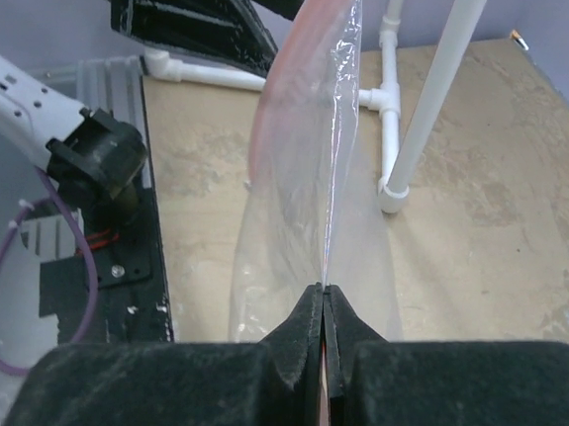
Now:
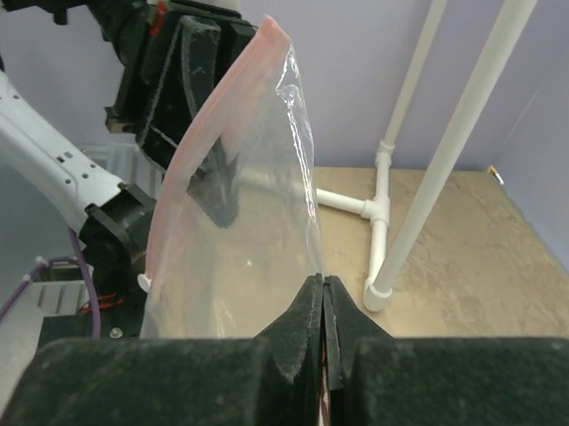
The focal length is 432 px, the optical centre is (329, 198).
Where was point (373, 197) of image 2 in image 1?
[380, 84]
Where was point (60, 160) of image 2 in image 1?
[2, 87]
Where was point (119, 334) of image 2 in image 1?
[121, 272]
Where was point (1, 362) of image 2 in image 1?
[6, 313]
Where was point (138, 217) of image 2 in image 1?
[110, 149]
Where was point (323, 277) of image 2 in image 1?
on the gripper
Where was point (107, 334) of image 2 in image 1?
[108, 273]
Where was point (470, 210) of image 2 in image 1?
[491, 85]
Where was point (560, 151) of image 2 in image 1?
out of view
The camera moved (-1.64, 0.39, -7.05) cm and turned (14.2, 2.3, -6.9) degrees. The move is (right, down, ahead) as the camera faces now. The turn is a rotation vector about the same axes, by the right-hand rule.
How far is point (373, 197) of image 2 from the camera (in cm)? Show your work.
Same point in image 1: (380, 84)
Lens distortion: small
Without the rotation = (380, 84) rotated by (-14.2, -2.3, 6.9) degrees = (368, 199)
Disparity in x = 368 − 373 = -5 px, too small to triangulate
Depth by eye ≈ 82.8 cm
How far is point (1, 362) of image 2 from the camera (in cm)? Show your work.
Same point in image 1: (6, 313)
Lens distortion: small
Without the rotation = (6, 313) rotated by (-14.2, -2.3, 6.9) degrees = (-75, 396)
Disparity in x = -75 − 1 = -76 px
Pixels from centre = -75 − 329 = -404 px
Depth = (focal length × move right − pixels from centre × move ahead) / disparity = (432 × (-1.64) − (-404) × (-7.05)) / (-76) = (-708.48 − 2848.2) / (-76) = -3556.68 / (-76) = 46.8 cm
